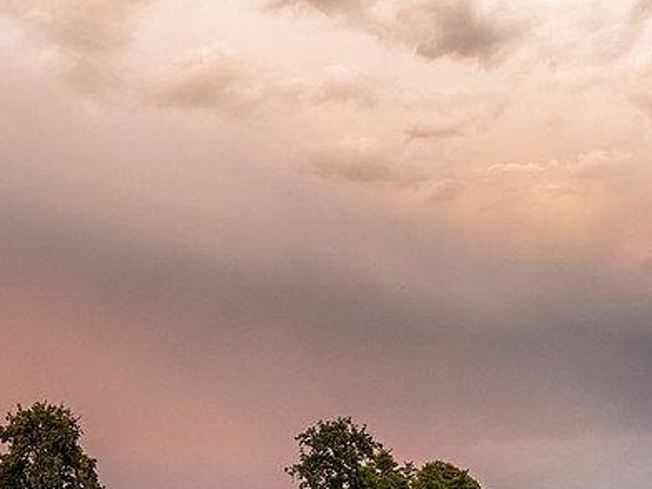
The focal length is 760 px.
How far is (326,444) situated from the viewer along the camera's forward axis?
2303 inches

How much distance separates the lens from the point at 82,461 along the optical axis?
170ft

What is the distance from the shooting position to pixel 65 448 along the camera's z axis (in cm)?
5156

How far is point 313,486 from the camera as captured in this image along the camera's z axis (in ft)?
188

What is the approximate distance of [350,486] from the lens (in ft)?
188
